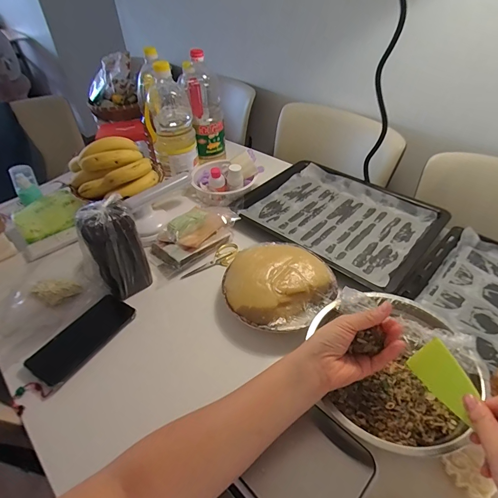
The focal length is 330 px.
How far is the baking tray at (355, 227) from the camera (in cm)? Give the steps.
Edge pixels: (249, 192), (424, 255)
Physical size ≈ 41.6 cm
Size in pixels = √((424 − 249)² + (255 − 192)²) = 186 px
Distance from the camera = focal length × physical size / size in pixels = 330 × 41.6 / 186 = 73.8 cm
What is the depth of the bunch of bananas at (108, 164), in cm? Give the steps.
Edge pixels: (69, 168), (155, 168)
Physical size ≈ 19.2 cm
Size in pixels = 155 − 69 = 86 px
Distance from the camera = focal length × physical size / size in pixels = 330 × 19.2 / 86 = 73.7 cm
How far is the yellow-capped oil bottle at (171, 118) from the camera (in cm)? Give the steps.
Edge pixels: (156, 60), (179, 174)
Physical size ≈ 27.6 cm
Size in pixels = √((179 − 156)² + (174 − 60)²) = 116 px
Distance from the camera = focal length × physical size / size in pixels = 330 × 27.6 / 116 = 78.5 cm
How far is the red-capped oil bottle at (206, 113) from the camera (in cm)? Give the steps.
Edge pixels: (192, 48), (217, 160)
Physical size ≈ 29.9 cm
Size in pixels = √((217 − 192)² + (160 − 48)²) = 115 px
Distance from the camera = focal length × physical size / size in pixels = 330 × 29.9 / 115 = 85.8 cm
